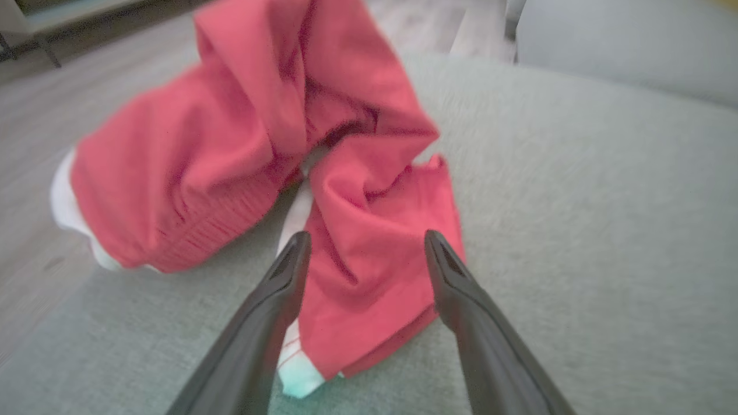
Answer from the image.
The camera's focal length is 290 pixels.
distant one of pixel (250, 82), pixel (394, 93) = pixel (394, 93)
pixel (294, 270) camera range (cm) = 8.3
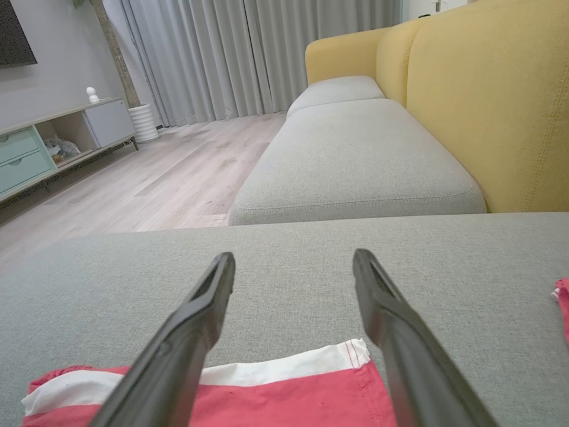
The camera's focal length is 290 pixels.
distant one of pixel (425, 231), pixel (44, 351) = pixel (425, 231)
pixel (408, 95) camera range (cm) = 140.7
